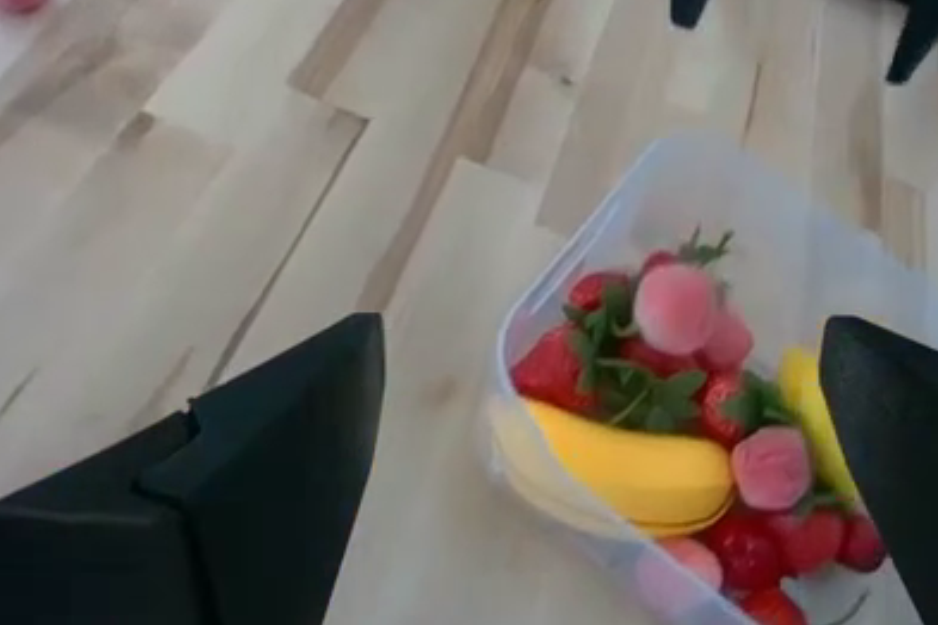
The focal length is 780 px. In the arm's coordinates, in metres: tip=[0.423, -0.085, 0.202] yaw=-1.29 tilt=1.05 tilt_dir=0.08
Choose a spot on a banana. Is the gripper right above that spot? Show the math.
Banana: pixel (581, 463)
Going straight down, the gripper lands at: (382, 614)
Gap right in the picture: about 0.056 m
Gap up in the picture: about 0.043 m
Picture right, in the arm's axes = (cos(yaw), sin(yaw)) = (cos(-1.29), sin(-1.29)) = (0.277, -0.961)
Picture up, in the arm's axes = (-sin(yaw), cos(yaw)) = (0.961, 0.277)
Move = gap right * picture right + gap up * picture up = 0.056 * (0.277, -0.961) + 0.043 * (0.961, 0.277) = (0.057, -0.042) m
Goal = tip + move = (0.423, -0.085) + (0.057, -0.042) = (0.480, -0.127) m
Length of the move = sqrt(0.057^2 + (-0.042)^2) = 0.071 m
Lined up (within 0.02 m)? 0.071 >= 0.02, so no
